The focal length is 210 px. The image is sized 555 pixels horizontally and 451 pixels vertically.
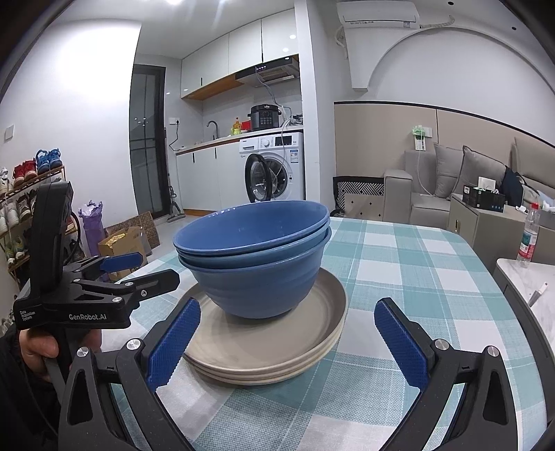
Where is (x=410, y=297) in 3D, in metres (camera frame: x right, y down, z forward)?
(0.177, 0.082, 0.261)

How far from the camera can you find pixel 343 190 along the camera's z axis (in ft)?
6.83

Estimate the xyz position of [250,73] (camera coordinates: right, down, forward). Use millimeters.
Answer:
(-384, -1759, 1703)

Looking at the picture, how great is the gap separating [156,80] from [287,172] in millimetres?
2303

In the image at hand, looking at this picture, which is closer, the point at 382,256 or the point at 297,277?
the point at 297,277

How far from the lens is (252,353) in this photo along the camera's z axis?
0.18 metres

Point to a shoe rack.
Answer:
(19, 191)

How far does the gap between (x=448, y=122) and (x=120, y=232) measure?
293.5cm

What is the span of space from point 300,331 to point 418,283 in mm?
214

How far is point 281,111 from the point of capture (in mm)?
1808

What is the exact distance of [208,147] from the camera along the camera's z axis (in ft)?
6.94

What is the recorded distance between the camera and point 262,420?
12.5 cm

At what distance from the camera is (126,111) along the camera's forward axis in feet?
3.82

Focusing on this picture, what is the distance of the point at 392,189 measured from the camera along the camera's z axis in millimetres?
1181

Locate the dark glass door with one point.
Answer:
(147, 139)

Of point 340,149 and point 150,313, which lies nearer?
point 150,313

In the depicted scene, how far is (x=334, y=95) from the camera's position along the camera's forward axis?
1.76 m

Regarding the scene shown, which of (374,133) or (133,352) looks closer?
(133,352)

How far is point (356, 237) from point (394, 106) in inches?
72.98
